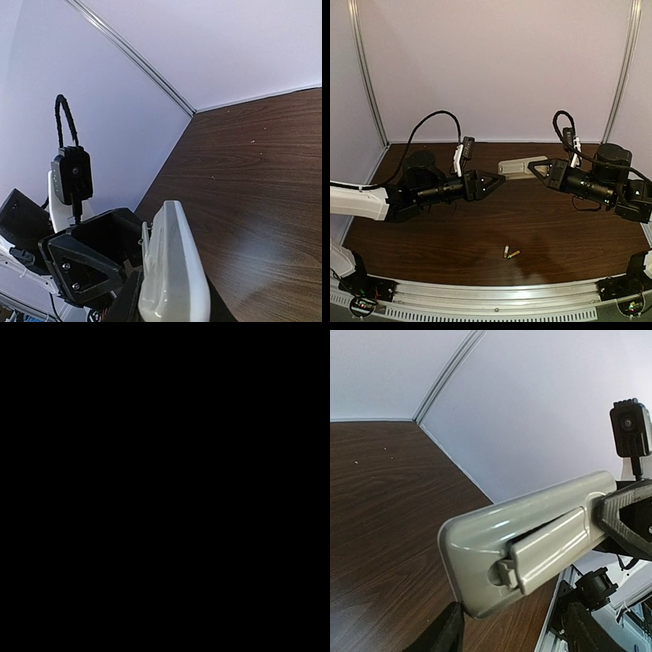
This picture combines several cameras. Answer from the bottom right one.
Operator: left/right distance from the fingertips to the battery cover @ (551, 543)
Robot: right by 17 millimeters
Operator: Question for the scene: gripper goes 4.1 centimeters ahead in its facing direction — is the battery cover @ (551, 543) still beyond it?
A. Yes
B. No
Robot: B.
